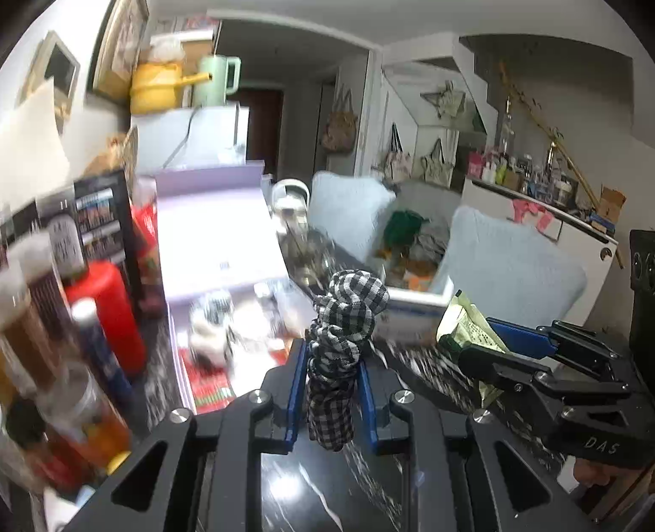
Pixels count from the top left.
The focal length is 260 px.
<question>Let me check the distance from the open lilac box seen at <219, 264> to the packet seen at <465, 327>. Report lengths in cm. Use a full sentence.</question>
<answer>The direct distance between the open lilac box seen at <219, 264> and the packet seen at <465, 327> works out to 39.4 centimetres.</answer>
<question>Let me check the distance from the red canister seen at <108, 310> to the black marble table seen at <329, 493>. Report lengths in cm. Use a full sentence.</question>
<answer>The direct distance between the red canister seen at <108, 310> and the black marble table seen at <329, 493> works out to 32.6 centimetres.</answer>
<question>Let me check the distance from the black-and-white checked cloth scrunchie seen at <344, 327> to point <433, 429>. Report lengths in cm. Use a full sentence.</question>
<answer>The direct distance between the black-and-white checked cloth scrunchie seen at <344, 327> and point <433, 429> works out to 5.6 centimetres.</answer>
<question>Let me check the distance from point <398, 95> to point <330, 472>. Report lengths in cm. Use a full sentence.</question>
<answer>The direct distance between point <398, 95> and point <330, 472> works out to 249.4 centimetres.</answer>
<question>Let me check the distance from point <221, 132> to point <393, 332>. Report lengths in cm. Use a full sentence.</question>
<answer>The direct distance between point <221, 132> and point <393, 332> works out to 98.9 centimetres.</answer>
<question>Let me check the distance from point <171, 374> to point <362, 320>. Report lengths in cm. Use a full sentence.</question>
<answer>The direct distance between point <171, 374> and point <362, 320> works out to 33.5 centimetres.</answer>
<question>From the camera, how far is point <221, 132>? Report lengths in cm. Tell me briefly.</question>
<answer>The camera sees point <221, 132> at a depth of 90.9 centimetres.</answer>
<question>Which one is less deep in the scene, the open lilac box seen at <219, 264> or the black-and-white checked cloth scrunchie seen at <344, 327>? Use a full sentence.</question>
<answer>Between the open lilac box seen at <219, 264> and the black-and-white checked cloth scrunchie seen at <344, 327>, the one that comes first in depth is the black-and-white checked cloth scrunchie.</answer>
